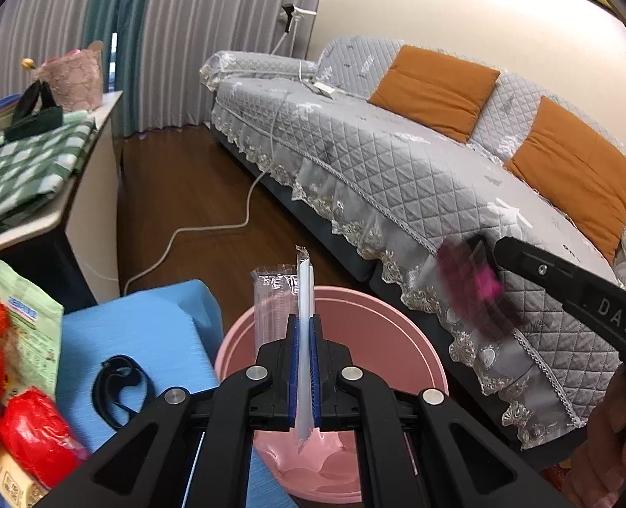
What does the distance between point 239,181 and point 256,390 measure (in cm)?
110.9

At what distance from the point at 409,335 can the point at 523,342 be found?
24.2 centimetres

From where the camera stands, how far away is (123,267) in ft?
1.943

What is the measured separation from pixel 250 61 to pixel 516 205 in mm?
1498

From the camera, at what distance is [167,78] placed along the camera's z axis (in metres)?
1.341

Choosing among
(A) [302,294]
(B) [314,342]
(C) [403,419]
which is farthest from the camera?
(A) [302,294]

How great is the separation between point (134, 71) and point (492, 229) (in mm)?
2077

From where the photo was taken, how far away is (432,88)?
83.3cm

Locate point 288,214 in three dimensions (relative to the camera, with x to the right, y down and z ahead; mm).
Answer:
(-90, -143, 944)

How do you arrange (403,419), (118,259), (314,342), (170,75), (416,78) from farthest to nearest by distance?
1. (170,75)
2. (416,78)
3. (118,259)
4. (314,342)
5. (403,419)

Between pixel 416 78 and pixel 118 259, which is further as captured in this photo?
pixel 416 78

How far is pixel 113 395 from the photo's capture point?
124mm

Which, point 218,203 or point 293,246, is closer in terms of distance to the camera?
point 293,246

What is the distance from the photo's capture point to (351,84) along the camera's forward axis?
1262mm

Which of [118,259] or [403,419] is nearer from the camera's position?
[403,419]

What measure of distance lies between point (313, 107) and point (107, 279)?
2.159 ft

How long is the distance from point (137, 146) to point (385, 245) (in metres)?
1.582

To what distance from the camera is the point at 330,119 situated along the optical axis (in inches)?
23.51

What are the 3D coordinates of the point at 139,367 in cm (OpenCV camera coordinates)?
(-12.4, 8.1, 14.5)

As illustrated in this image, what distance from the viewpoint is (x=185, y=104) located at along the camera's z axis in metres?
1.557

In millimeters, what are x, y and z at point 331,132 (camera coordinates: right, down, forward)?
(46, -301, 599)

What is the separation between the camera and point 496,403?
0.390 meters

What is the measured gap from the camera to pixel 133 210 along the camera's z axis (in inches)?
31.11
